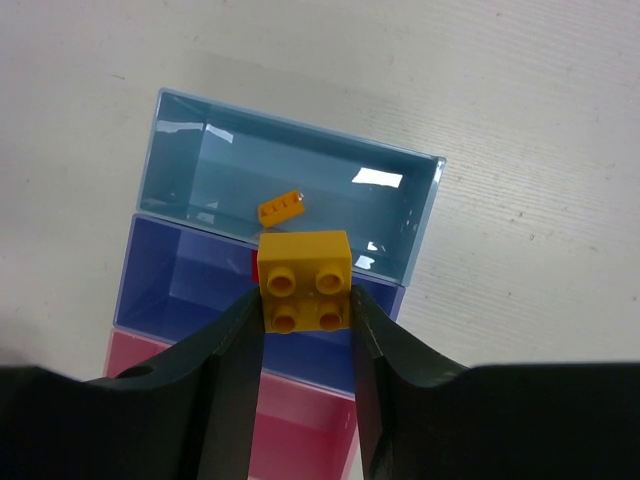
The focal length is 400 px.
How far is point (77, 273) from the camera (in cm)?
32.0
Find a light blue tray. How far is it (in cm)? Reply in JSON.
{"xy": [300, 170], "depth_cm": 28.9}
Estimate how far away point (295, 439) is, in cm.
29.4
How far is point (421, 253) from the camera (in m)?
0.291
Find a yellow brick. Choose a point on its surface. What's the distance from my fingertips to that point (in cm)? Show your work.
Where the fingertips would meet: at (308, 294), depth ≈ 14.9 cm
Yellow brick: at (305, 282), depth ≈ 13.4 cm
Ahead = object depth − fingertip depth = 13.4 − 14.9 = -1.5 cm
Right of the fingertips ≈ 0.0 cm
Down from the fingertips ≈ -0.6 cm
Straight-line distance = √(ahead² + right² + down²) = √((-1.5)² + 0.0² + (-0.6)²) = 1.6 cm
